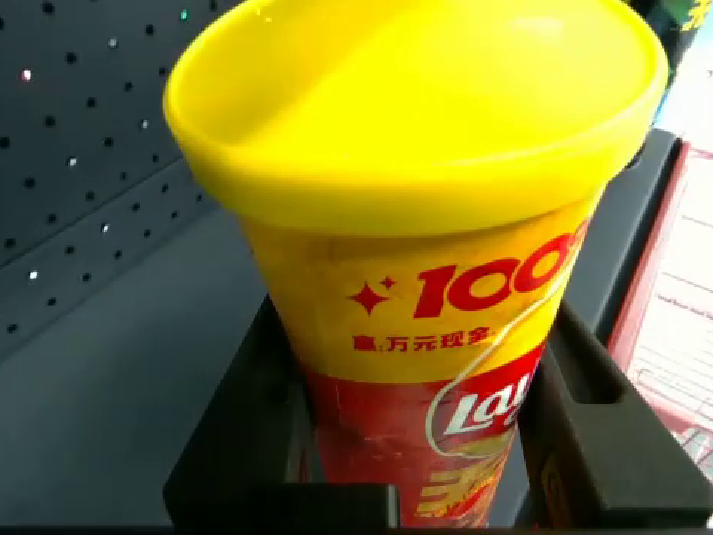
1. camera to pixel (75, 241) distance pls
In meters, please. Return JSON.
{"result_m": 0.312}
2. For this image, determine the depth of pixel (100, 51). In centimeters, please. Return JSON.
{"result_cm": 29.0}
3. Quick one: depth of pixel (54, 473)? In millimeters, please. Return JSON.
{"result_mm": 242}
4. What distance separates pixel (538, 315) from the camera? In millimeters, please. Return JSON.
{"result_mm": 72}
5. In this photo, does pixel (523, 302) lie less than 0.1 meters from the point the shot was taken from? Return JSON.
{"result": true}
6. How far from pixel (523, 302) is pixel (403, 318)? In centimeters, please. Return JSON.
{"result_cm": 1.7}
